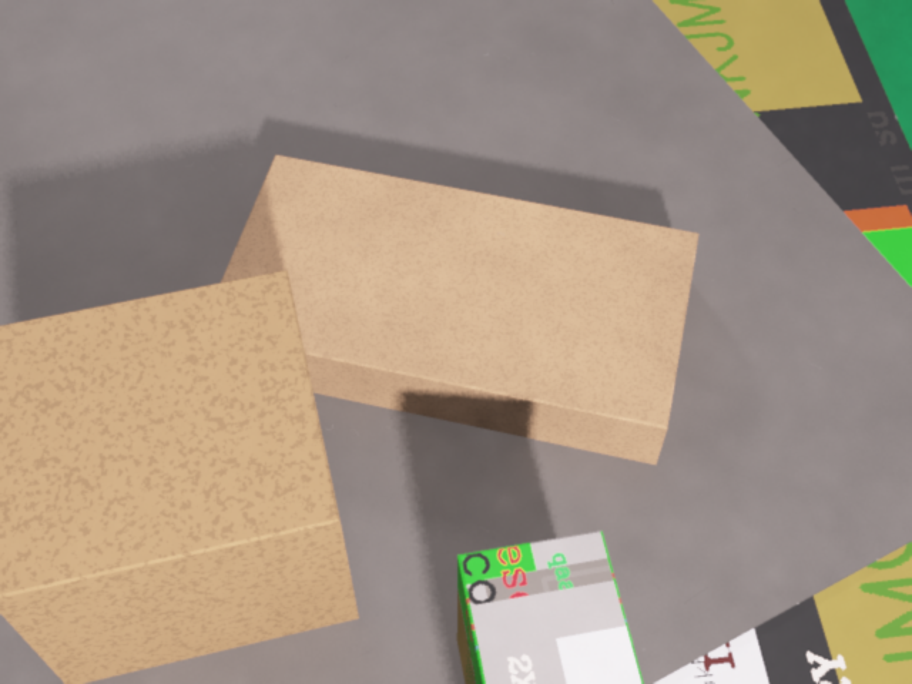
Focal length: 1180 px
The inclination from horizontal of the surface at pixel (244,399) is 0 deg.
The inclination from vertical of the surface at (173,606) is 0 deg.
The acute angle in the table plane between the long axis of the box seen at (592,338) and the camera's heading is 77 deg.
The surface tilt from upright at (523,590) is 90 deg.
